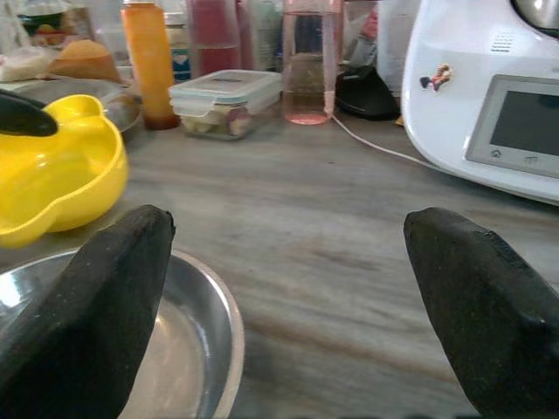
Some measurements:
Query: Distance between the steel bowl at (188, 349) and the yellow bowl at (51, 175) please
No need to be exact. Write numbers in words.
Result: Two hundred twenty-two millimetres
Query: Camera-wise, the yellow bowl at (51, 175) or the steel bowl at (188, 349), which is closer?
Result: The steel bowl
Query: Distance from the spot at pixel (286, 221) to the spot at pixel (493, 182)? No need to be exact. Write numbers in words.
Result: One hundred seventy-four millimetres
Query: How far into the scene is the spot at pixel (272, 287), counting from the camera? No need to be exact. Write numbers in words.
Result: Two hundred twenty millimetres
